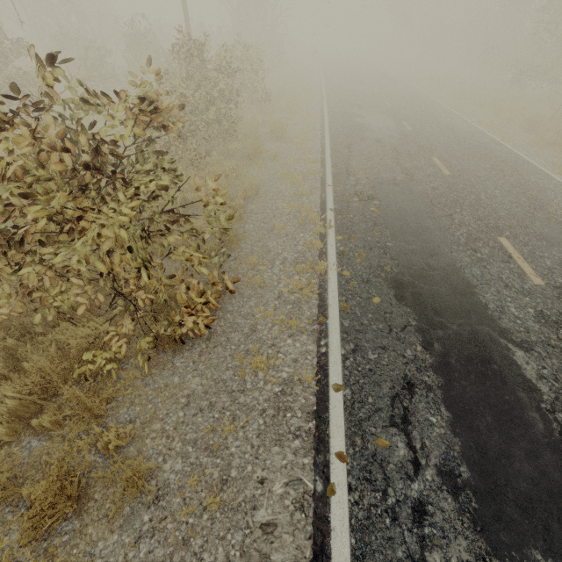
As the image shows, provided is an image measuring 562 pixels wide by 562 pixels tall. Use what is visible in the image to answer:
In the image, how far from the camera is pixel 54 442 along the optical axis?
325 cm

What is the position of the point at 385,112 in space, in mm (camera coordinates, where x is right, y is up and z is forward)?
(5488, 8794, 14695)

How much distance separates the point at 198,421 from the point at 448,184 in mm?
8687

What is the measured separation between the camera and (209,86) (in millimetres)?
10047

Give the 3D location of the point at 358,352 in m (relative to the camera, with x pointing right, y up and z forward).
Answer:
(1.10, -1.02, 3.99)

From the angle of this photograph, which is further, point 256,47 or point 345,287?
point 256,47

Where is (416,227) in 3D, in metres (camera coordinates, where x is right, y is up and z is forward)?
(3.07, 1.20, 6.36)

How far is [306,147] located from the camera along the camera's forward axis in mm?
11125

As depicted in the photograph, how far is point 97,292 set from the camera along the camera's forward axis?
11.6ft

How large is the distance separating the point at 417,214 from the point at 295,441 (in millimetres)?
5857

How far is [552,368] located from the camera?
375 centimetres

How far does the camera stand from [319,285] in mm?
5168

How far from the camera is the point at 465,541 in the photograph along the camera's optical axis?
2510 millimetres

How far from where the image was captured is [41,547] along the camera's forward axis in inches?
102

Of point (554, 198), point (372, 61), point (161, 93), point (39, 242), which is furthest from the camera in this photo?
point (372, 61)

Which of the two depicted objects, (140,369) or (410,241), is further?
(410,241)

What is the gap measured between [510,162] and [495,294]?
7.95m

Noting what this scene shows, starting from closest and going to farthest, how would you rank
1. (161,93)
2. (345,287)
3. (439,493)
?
1. (439,493)
2. (161,93)
3. (345,287)

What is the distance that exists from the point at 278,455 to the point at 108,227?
298 centimetres

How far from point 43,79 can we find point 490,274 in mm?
6819

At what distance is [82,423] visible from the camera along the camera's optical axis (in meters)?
3.24

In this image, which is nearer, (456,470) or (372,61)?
(456,470)
